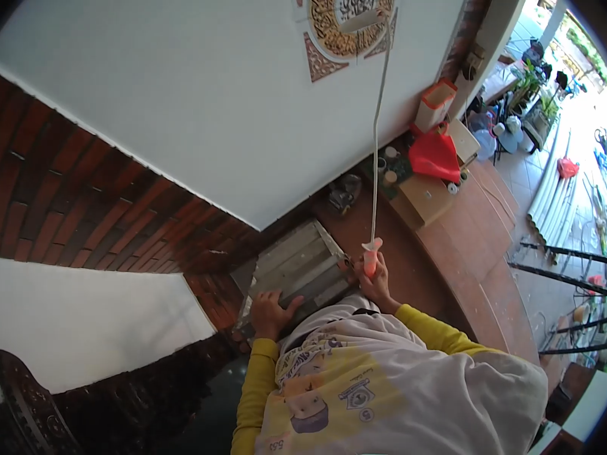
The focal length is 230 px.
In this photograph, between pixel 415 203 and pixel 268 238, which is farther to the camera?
pixel 268 238

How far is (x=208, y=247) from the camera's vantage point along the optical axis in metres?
1.13

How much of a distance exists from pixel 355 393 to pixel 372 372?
0.03 m

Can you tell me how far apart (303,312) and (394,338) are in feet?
0.90

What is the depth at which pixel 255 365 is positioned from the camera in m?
0.43

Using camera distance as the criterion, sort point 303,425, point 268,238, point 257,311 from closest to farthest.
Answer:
point 303,425, point 257,311, point 268,238

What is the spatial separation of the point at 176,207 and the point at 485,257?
1.89m

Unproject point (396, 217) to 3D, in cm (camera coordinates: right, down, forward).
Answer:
(62.5, -6.7, 147.4)

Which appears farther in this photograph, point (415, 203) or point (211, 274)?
point (211, 274)

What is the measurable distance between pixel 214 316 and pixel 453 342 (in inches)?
47.02

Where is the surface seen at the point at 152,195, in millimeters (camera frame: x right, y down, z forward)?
(-427, -96, 559)

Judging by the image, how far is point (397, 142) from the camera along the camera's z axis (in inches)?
56.44

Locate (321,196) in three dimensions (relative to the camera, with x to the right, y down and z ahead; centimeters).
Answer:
(11.0, -19.1, 144.7)

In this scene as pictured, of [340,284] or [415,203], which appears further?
[415,203]

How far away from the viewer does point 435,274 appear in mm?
1363

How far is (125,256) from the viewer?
2.278 feet

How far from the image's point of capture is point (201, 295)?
4.031ft

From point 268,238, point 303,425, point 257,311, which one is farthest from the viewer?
point 268,238

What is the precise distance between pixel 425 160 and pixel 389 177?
0.27 m

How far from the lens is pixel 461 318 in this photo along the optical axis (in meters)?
1.27

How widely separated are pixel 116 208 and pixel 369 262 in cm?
67.4

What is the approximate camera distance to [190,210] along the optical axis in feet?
2.49

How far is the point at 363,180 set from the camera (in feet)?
4.81
